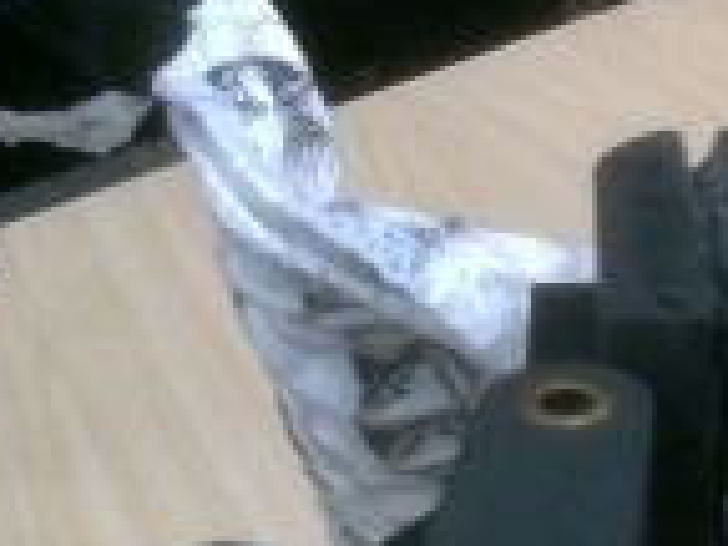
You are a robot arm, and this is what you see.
Prompt: Between the point at [391, 149] and the point at [240, 351], which is nearer the lens? Answer in a sentence.
Response: The point at [240, 351] is closest.

Prompt: Measure the straight-line distance from the point at [396, 58] to the point at [179, 326]. Answer in centimeters. Tell me briefly.
Response: 98.4 centimeters

Prompt: Need to know the nearer one: the point at [396, 58] or the point at [578, 184]. Answer in a sentence.
Response: That's the point at [578, 184].

Prompt: does the point at [179, 326] sit further than 100 centimeters away from the lens
(yes/no)
Response: No.

Prompt: What's nearer the camera in this picture, the point at [356, 361] or the point at [442, 189]? Answer in a sentence.
Response: The point at [356, 361] is closer to the camera.

Prompt: From the point at [578, 184], how far is the point at [240, 351], in centimeters? Tell me briefly.
Response: About 18.1 centimeters, straight-line.

